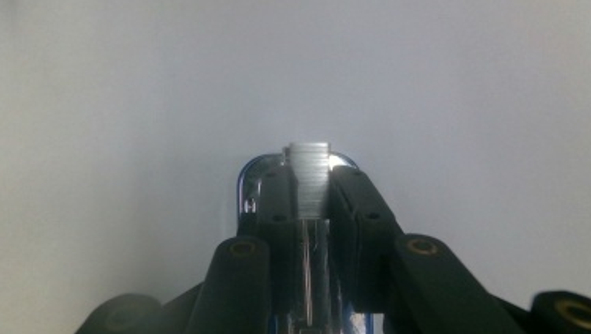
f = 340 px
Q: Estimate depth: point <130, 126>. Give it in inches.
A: 6.6 in
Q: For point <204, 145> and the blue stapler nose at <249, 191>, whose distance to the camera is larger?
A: point <204, 145>
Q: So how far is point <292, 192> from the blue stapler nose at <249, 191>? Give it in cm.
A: 5.3 cm
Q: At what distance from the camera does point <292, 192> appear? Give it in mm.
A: 92 mm
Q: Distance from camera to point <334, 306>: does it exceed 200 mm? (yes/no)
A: no
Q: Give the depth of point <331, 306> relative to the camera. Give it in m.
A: 0.095 m
